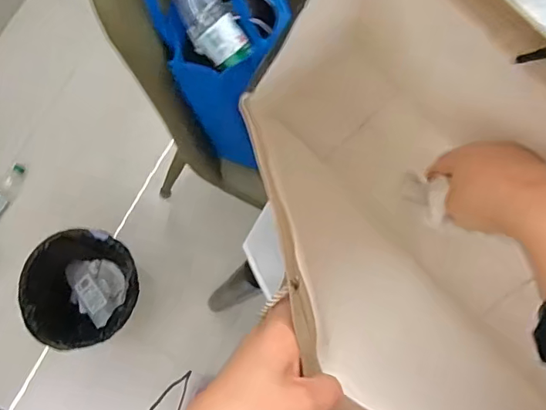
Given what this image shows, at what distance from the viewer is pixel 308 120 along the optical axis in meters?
0.60

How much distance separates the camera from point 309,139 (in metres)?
0.60

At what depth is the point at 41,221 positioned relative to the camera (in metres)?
1.52

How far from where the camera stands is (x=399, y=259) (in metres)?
0.54

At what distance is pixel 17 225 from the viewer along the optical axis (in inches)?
57.02

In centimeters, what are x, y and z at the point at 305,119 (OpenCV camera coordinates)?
(3.4, -10.2, 60.0)

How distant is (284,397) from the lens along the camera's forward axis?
0.27 metres

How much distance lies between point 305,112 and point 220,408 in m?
0.41

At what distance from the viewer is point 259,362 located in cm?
28.2

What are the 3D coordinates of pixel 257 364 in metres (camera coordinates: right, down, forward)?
(-0.011, 0.096, 0.281)

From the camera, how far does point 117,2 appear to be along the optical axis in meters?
0.64

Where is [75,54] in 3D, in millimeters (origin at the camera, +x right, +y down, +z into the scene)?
(-650, -491, 1488)

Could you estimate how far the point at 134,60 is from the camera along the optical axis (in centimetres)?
69.4

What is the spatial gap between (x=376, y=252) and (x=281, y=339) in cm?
27.0
